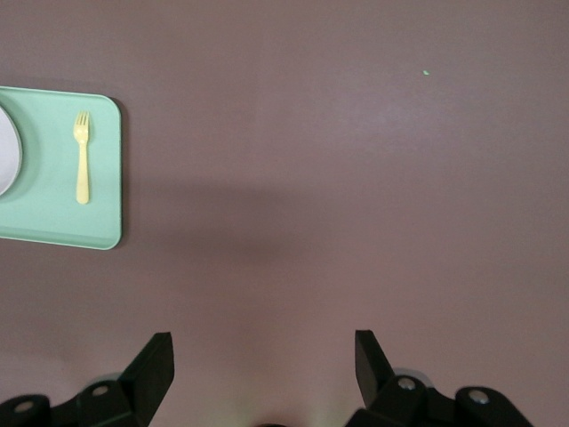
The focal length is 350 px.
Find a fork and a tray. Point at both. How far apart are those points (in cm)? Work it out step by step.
Fork: pixel (82, 122), depth ≈ 57.6 cm
Tray: pixel (40, 209), depth ≈ 61.7 cm
Gap across the image ≈ 17.8 cm
Depth gap = 61.7 - 57.6 = 4.1 cm
Straight-line distance = sqrt(gap across the image^2 + depth gap^2) = sqrt(17.8^2 + 4.1^2) = 18.3 cm
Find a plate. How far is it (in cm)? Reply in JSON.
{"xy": [11, 147], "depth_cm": 59.2}
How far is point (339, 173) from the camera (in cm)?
55.6
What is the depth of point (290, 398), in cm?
64.9
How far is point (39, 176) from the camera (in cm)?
60.4
